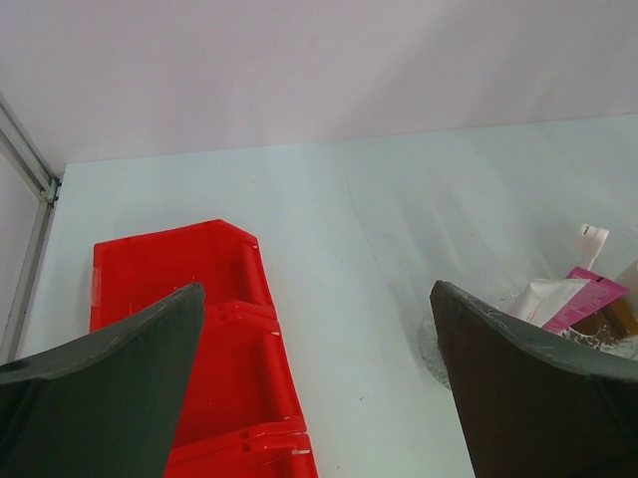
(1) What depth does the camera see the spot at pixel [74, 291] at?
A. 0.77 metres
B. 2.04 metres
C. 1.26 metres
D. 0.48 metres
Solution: D
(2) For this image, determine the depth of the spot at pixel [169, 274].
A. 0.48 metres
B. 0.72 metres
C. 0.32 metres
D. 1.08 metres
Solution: A
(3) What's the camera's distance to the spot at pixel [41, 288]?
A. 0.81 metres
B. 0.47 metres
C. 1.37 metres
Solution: B
